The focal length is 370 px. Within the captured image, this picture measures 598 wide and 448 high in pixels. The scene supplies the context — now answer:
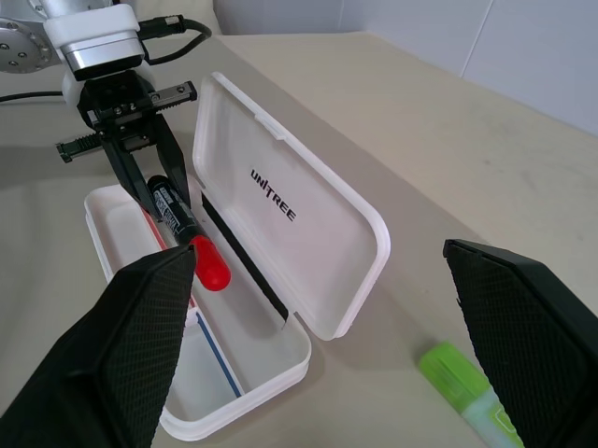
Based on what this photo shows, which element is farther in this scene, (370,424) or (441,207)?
(441,207)

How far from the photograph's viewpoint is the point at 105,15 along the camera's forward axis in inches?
8.40

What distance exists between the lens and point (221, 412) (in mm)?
186

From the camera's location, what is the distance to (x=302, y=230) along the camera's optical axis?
0.223 m

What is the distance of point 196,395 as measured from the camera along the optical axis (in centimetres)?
20.7

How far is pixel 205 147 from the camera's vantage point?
11.94 inches

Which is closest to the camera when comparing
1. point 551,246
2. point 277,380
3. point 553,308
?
point 553,308

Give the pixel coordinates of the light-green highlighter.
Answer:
[467,393]

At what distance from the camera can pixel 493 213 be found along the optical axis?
1.250 feet

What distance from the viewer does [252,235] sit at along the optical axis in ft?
0.873

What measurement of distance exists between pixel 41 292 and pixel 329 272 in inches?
7.33

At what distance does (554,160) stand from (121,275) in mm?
562

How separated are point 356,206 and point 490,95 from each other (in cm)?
58.9

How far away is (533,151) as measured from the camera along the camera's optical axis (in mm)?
493

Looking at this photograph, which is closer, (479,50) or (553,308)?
(553,308)

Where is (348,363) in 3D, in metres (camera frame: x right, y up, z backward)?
(0.034, -0.087, -0.230)

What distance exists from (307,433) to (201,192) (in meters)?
0.207

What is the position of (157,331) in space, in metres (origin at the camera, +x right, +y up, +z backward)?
(-0.027, -0.022, -0.074)
